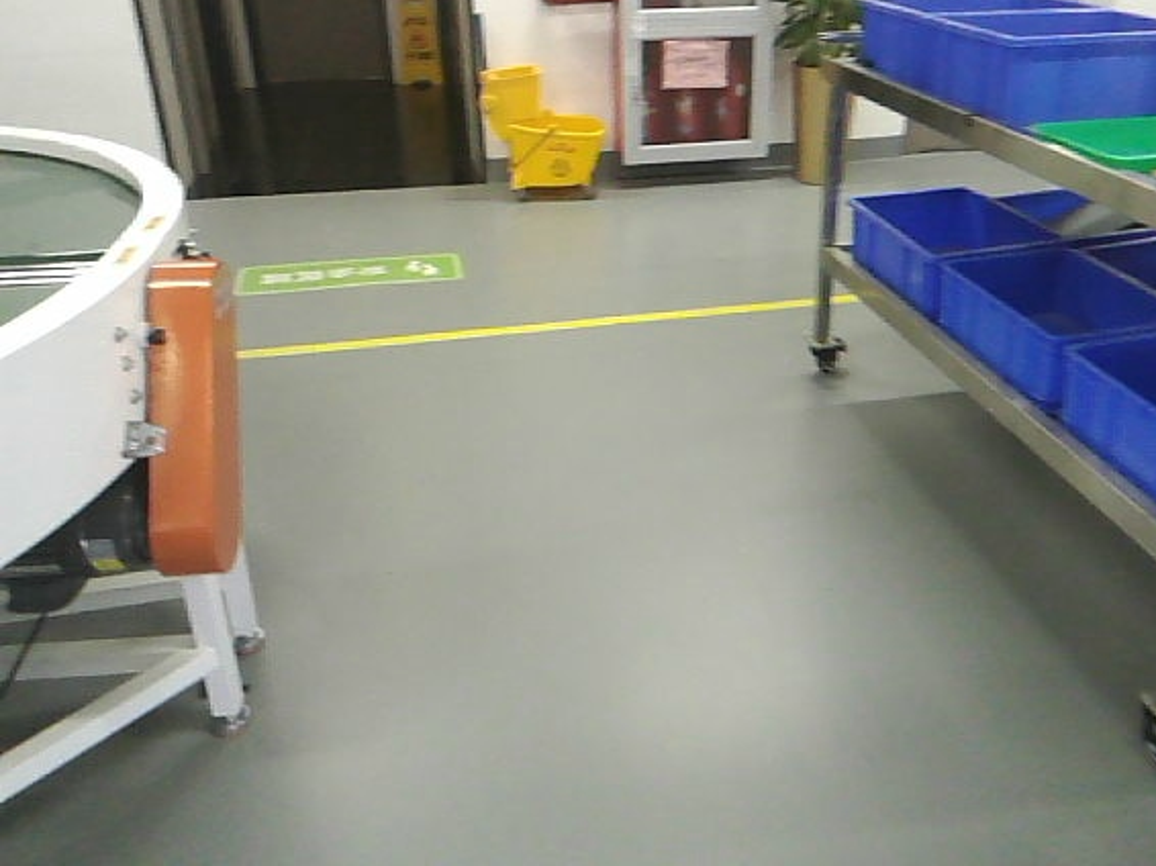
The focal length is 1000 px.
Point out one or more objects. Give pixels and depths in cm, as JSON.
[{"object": "blue bin on cart top", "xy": [1022, 58], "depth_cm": 195.3}, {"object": "blue bin lower cart", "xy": [1038, 303], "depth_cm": 228.0}, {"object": "white round conveyor machine", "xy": [103, 619], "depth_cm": 187.2}, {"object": "orange motor cover", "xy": [195, 487], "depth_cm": 138.2}]
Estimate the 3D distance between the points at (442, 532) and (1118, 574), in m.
1.462
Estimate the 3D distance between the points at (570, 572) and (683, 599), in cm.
25.4
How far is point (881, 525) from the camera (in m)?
2.167
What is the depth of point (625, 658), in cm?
187.4
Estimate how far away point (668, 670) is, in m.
1.850
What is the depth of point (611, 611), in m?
1.991
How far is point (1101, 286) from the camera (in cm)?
212.5
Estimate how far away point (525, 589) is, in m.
2.054
